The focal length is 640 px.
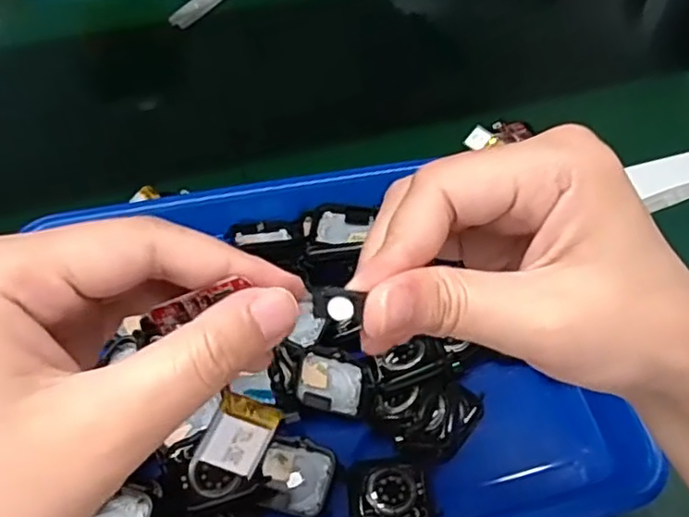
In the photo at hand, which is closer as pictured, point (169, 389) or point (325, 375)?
point (169, 389)

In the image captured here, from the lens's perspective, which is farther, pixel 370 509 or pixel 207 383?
pixel 370 509

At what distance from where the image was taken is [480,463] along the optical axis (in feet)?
1.127

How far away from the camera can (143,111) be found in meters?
1.110

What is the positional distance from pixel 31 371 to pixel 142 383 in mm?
23

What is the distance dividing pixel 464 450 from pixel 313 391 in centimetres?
8.8

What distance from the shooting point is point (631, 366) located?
0.175 m

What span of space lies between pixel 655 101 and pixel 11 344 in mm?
925

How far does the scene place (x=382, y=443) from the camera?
34.1cm

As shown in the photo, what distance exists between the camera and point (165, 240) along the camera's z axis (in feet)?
0.526

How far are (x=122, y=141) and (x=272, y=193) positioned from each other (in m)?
0.746

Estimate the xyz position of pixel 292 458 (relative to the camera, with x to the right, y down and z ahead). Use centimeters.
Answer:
(-2.7, 10.4, 33.4)

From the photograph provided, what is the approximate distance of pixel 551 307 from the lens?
170mm

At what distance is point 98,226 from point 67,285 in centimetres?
1.6

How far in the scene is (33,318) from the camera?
14.6 cm

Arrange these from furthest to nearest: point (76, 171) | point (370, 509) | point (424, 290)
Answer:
point (76, 171)
point (370, 509)
point (424, 290)

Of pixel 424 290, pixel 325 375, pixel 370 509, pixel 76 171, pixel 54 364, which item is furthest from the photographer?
pixel 76 171

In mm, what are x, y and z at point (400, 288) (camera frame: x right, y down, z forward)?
(15, 8, 165)

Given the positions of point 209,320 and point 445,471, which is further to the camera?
point 445,471

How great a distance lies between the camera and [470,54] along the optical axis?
2.983 feet

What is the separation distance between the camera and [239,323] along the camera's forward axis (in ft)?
0.523

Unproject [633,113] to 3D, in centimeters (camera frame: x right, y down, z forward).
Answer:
(40.9, -20.5, 89.3)

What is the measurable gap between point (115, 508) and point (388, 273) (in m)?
0.203
